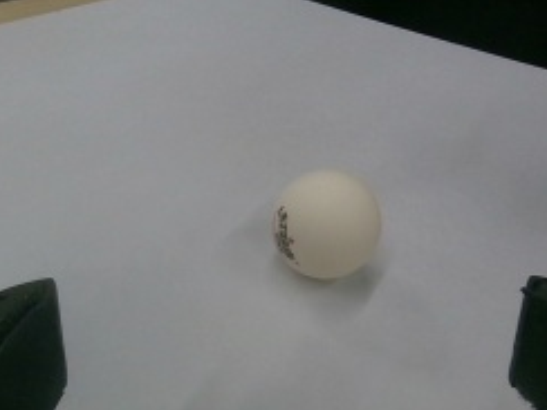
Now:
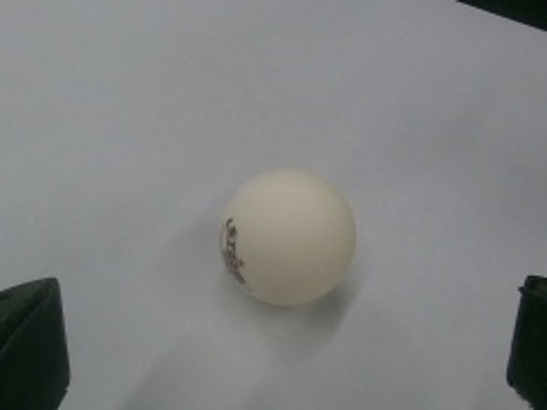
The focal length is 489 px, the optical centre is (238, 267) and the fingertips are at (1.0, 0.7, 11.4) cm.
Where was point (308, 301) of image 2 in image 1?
[344, 274]
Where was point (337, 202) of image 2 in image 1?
[368, 196]
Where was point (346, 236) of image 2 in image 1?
[374, 222]
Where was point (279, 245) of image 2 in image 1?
[321, 225]
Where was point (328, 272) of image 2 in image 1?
[360, 250]
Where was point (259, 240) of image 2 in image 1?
[306, 223]
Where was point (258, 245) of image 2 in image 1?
[305, 227]
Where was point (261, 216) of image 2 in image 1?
[307, 204]
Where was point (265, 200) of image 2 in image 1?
[311, 192]
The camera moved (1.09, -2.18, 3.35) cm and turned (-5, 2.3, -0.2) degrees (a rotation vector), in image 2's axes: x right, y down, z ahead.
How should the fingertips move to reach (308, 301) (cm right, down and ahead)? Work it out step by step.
In image 1: (344, 274)
Lens distortion: small
Corrected for the turn = (344, 274) rotated by (5, -2.3, 0.2) degrees = (324, 232)
Disparity in y = 232 - 301 = -69 px
Pixels from centre = 232 - 267 = -35 px
Depth = (focal length × move down - pixels from centre × move ahead) / disparity = (489 × (-2.18) - (-35) × 3.35) / (-69) = (-1066.02 - (-117.25)) / (-69) = -948.77 / (-69) = 13.8 cm
Right of the camera = (x - centre x) × depth / focal length = (308 - 238) × 13.8 / 489 = 2.0 cm
Down from the camera = (y - centre y) × depth / focal length = (301 - 267) × 13.8 / 489 = 1.0 cm
From the fingertips = (right, down, depth) - fingertips = (2.0, 1.0, 13.8) - (1.0, 0.7, 11.4) = (1.0, 0.3, 2.4) cm
If I closed now, would that point be between the fingertips? no
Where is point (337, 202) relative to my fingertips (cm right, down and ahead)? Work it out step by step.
In image 1: (368, 196)
Lens distortion: small
Corrected for the turn = (368, 196) rotated by (5, -2.3, 0.2) degrees = (349, 153)
Disparity in y = 153 - 202 = -49 px
Pixels from centre = 153 - 267 = -114 px
Depth = (focal length × move down - pixels from centre × move ahead) / disparity = (489 × (-2.18) - (-114) × 3.35) / (-49) = (-1066.02 - (-381.9)) / (-49) = -684.12 / (-49) = 14.0 cm
Right of the camera = (x - centre x) × depth / focal length = (337 - 238) × 14.0 / 489 = 2.8 cm
Down from the camera = (y - centre y) × depth / focal length = (202 - 267) × 14.0 / 489 = -1.9 cm
From the fingertips = (right, down, depth) - fingertips = (2.8, -1.9, 14.0) - (1.0, 0.7, 11.4) = (1.8, -2.6, 2.6) cm
If I closed now, would that point be between the fingertips? no
